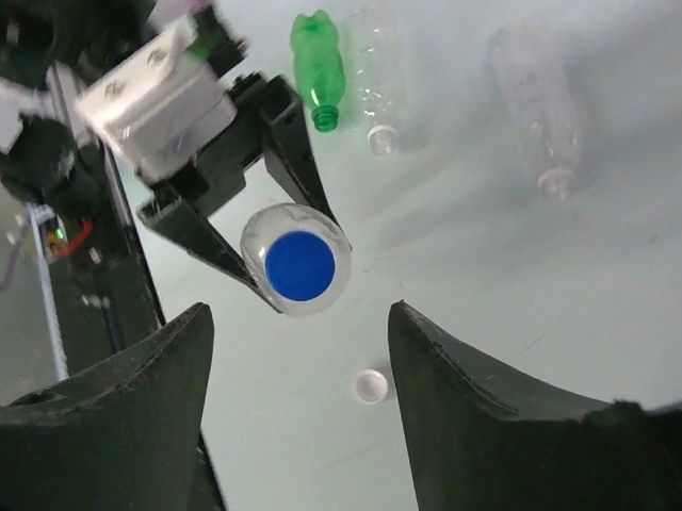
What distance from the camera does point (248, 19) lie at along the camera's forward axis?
66.4cm

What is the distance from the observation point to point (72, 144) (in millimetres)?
484

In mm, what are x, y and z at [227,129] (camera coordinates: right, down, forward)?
(-55, -60, 216)

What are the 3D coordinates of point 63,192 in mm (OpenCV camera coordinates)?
(-317, -73, 496)

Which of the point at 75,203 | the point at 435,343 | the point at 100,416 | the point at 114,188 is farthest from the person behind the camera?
the point at 114,188

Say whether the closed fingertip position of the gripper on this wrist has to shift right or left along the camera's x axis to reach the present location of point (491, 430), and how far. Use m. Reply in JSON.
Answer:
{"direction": "right", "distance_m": 0.035}

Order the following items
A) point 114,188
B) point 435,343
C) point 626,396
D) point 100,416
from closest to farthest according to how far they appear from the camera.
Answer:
point 100,416
point 435,343
point 626,396
point 114,188

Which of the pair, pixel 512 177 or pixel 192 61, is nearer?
pixel 192 61

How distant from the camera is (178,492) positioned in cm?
10.5

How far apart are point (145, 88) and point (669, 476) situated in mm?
169

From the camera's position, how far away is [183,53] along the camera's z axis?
0.529 ft

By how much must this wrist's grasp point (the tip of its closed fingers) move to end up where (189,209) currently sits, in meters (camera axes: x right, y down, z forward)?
(-0.059, -0.040, 0.066)

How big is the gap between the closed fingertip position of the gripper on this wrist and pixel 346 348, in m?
0.312

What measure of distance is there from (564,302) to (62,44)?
43.6cm

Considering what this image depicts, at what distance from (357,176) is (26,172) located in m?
0.351

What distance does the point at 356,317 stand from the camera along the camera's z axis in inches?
18.19

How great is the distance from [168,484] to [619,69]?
0.610 m

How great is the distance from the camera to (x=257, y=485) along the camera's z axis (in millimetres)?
413

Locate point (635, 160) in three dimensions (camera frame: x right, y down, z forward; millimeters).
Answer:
(295, -96, 485)

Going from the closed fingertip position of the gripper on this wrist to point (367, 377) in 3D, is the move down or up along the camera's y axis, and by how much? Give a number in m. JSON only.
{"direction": "down", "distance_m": 0.096}

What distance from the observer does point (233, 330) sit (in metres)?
0.476

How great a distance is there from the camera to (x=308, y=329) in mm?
465

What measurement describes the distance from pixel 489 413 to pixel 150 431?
63 mm

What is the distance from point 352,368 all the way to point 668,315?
0.281m

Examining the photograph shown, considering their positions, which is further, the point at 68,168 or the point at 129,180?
the point at 129,180

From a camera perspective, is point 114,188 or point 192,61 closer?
point 192,61

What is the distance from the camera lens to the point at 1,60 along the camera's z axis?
230 mm
